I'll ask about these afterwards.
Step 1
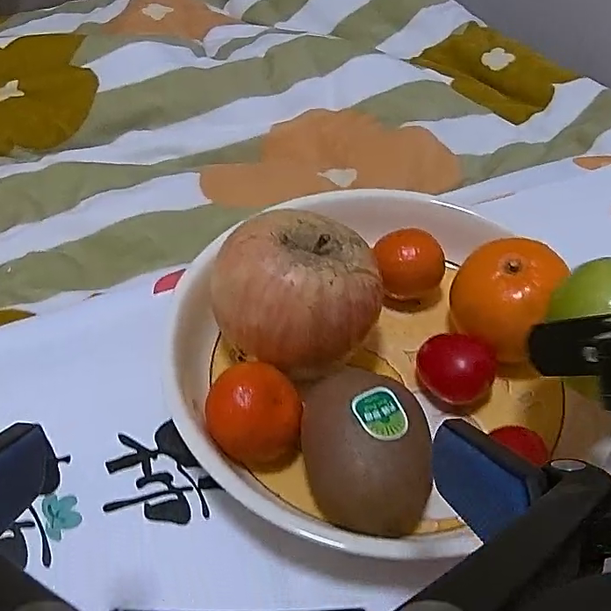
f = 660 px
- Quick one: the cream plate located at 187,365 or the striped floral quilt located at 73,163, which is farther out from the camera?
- the striped floral quilt
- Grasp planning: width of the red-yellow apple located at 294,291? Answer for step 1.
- 6.7 cm
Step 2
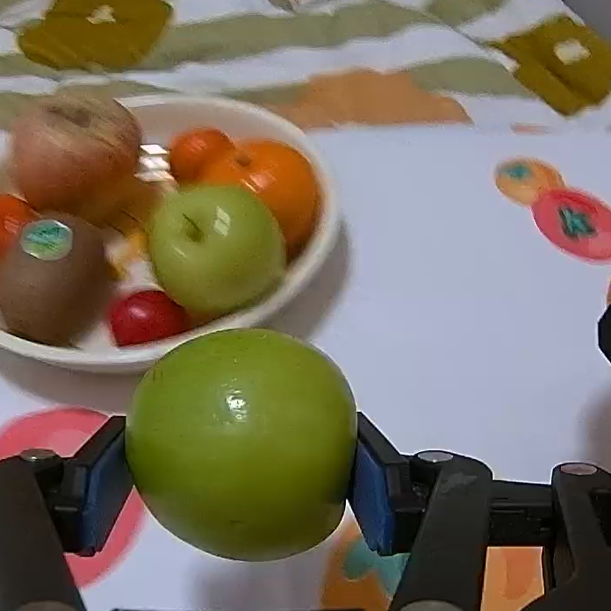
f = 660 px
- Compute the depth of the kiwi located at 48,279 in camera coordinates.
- 26.9 cm
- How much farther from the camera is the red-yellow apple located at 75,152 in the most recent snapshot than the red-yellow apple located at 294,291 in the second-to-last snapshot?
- 5.6 cm
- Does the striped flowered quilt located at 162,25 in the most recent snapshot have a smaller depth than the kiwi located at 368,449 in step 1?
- no
